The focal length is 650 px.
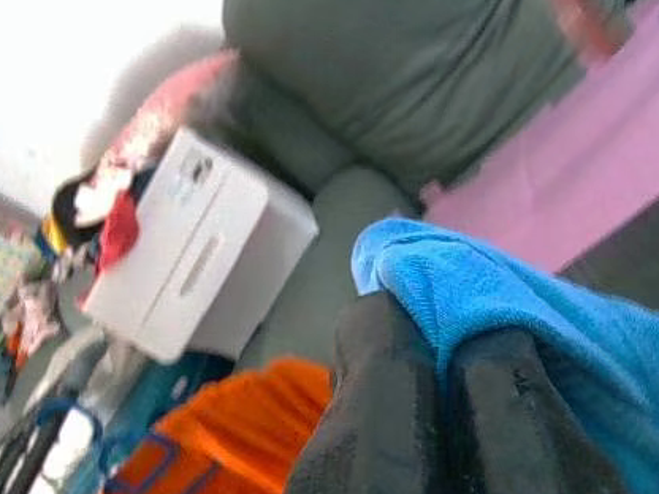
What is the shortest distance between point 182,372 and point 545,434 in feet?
3.843

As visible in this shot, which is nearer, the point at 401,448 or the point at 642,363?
the point at 401,448

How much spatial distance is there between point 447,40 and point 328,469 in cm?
113.4

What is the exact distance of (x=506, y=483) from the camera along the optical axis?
5.9 cm

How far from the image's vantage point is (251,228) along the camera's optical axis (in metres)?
1.063

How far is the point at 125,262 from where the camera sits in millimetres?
1080

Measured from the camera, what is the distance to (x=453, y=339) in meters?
0.081

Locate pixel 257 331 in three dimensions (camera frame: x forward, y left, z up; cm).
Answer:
(114.5, 12.7, -15.2)

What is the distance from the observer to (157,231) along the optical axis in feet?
3.523

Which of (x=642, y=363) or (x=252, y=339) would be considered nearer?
(x=642, y=363)

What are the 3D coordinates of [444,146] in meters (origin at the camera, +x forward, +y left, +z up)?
(1.145, -0.205, 0.178)

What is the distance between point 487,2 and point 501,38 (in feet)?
0.209

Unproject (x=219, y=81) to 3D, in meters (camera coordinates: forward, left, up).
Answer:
(1.232, 0.202, 0.304)

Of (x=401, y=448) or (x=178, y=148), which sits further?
(x=178, y=148)

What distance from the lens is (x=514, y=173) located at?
0.932m

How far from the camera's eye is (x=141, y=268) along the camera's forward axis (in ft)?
3.540

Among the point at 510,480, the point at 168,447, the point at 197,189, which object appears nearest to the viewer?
the point at 510,480

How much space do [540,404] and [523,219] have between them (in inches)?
31.44

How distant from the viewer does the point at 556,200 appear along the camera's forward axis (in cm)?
79.4

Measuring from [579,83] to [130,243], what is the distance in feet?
2.439

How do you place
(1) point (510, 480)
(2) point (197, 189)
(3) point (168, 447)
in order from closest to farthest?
(1) point (510, 480), (3) point (168, 447), (2) point (197, 189)

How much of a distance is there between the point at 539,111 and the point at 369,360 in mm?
999

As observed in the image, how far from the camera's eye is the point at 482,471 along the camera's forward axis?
0.201ft
